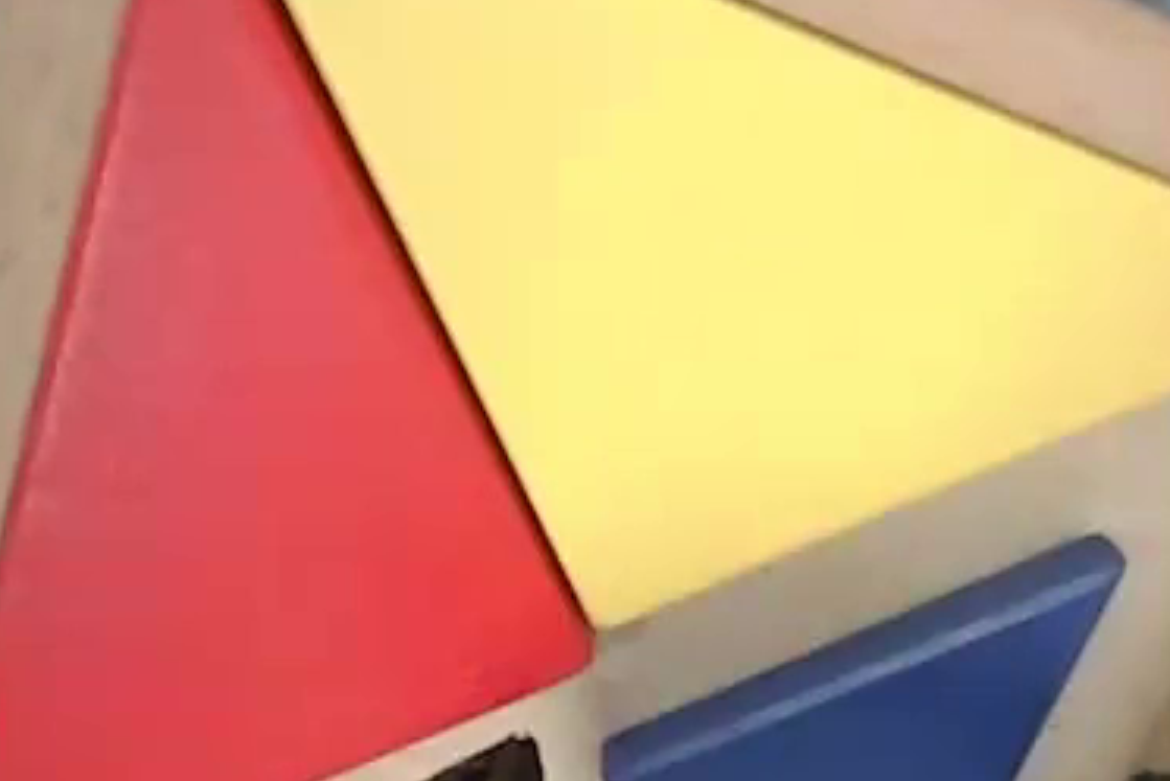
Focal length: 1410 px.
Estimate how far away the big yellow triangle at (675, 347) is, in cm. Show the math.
Real size ≈ 4.9 cm
Opposite edges: (574, 589), (808, 34)
Size in pixels = √((808 − 574)² + (589 − 34)²) = 602 px
Distance = focal length × real size ÷ size in pixels = 1410 × 4.9 ÷ 602 = 11.5 cm
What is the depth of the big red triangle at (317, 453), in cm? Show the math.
Real size ≈ 4.1 cm
Opposite edges: (39, 386), (524, 504)
Size in pixels = √((524 − 39)² + (504 − 386)²) = 499 px
Distance = focal length × real size ÷ size in pixels = 1410 × 4.1 ÷ 499 = 11.6 cm
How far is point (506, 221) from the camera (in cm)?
11.2
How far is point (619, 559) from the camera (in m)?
0.122
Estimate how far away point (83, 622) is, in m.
0.125
